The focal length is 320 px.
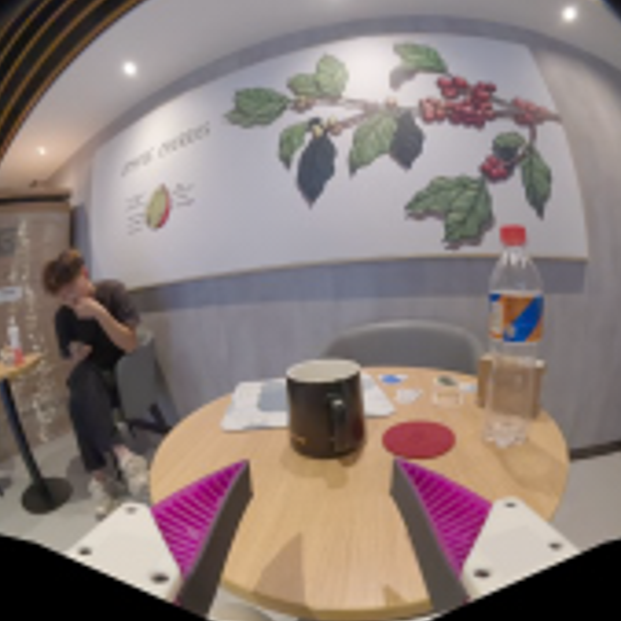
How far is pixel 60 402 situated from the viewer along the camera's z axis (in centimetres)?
207.4

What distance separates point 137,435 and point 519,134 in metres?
3.110

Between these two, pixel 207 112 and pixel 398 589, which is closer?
pixel 398 589

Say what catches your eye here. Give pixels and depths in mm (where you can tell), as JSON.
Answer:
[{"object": "back wall", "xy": [203, 156], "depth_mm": 1551}, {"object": "small red coaster", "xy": [420, 439], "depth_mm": 360}, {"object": "person", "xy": [82, 358], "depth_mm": 1316}, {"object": "pale wood-tone table", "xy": [321, 541], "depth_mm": 212}, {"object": "clear bottle", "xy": [516, 339]}]

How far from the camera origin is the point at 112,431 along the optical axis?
4.175 feet

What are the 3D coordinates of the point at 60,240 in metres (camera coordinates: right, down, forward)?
(-2.083, -0.652, 2.013)

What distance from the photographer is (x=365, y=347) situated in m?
1.246

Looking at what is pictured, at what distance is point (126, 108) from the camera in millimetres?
1736

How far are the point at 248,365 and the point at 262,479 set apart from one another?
1430 millimetres

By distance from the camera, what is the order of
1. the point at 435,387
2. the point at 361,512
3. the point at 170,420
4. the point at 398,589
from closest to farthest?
the point at 398,589
the point at 361,512
the point at 435,387
the point at 170,420

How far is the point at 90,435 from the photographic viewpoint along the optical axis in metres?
1.254

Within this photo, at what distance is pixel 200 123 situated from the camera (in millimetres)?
1529

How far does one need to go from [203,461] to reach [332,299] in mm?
1168

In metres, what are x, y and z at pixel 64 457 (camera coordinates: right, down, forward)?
(-1.905, 1.044, 1.688)

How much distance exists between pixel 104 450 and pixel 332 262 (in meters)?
1.425

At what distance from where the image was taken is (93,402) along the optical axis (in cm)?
124.0

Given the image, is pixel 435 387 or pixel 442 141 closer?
pixel 435 387

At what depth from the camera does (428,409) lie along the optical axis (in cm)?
44.2
